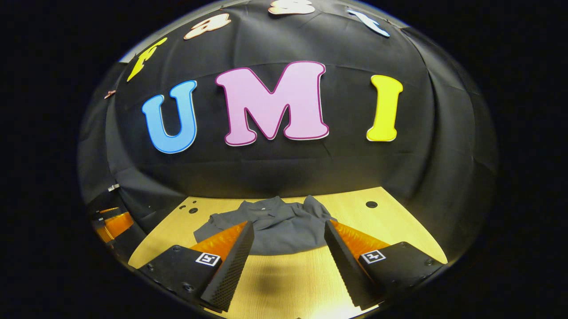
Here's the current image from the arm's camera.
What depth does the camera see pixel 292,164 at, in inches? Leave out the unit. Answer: 21.0
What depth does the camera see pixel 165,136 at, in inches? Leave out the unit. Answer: 16.9
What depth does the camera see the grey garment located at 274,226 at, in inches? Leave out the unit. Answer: 18.4
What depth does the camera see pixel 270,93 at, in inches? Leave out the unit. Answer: 15.2
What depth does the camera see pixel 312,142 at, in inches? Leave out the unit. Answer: 18.9
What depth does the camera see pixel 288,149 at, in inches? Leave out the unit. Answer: 19.6
